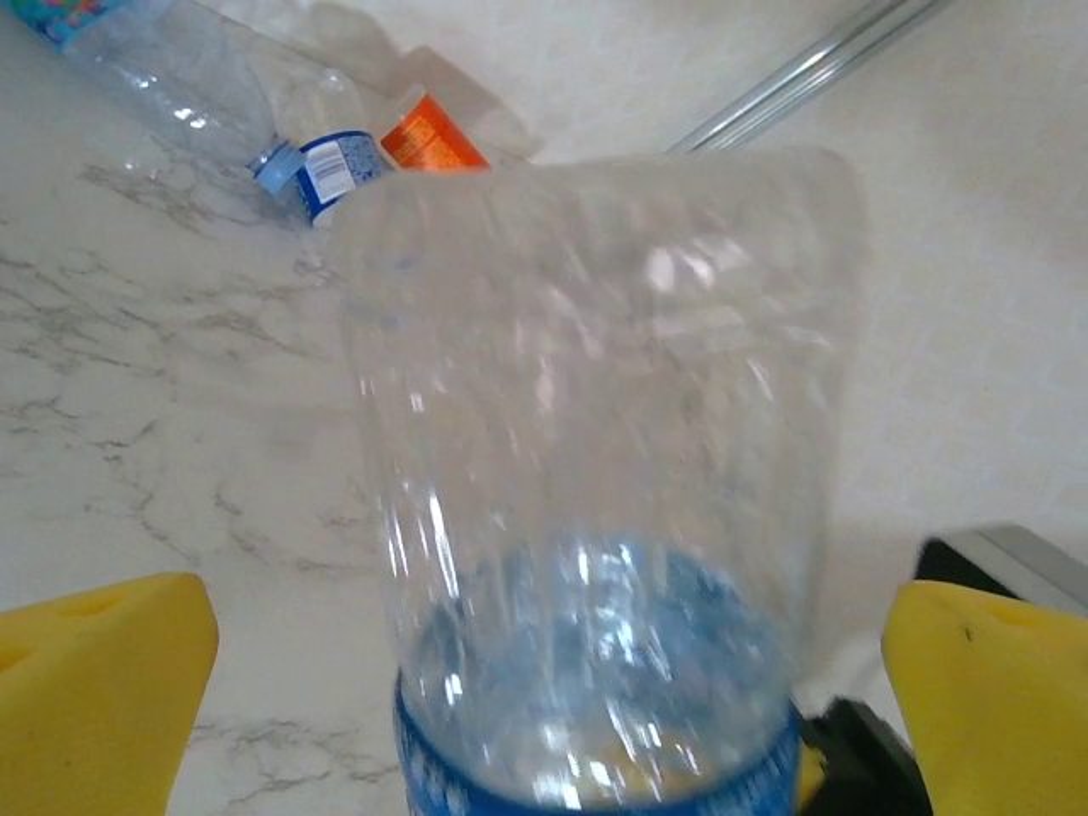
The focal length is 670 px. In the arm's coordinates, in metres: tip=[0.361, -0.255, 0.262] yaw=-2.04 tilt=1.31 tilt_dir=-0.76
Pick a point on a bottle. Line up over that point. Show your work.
Bottle: at (164, 58)
Where the gripper would land: (25, 784)
Gap right in the image ≈ -0.093 m (as if seen from straight overhead; perspective puts the point's pixel right of the landing spot)
Gap up in the image ≈ 0.333 m
Image right, in the arm's axes = (cos(yaw), sin(yaw)) = (cos(-2.04), sin(-2.04)) = (-0.452, -0.892)
Image up, in the arm's axes = (-sin(yaw), cos(yaw)) = (0.892, -0.452)
Move = gap right × image right + gap up × image up = -0.093 × (-0.452, -0.892) + 0.333 × (0.892, -0.452) = (0.339, -0.068) m
Goal = tip + move = (0.361, -0.255) + (0.339, -0.068) = (0.700, -0.323) m
Distance to move = √(0.339² + (-0.068)²) = 0.346 m
Lined up to begin with (within 0.02 m)? 0.346 ≥ 0.02, so no
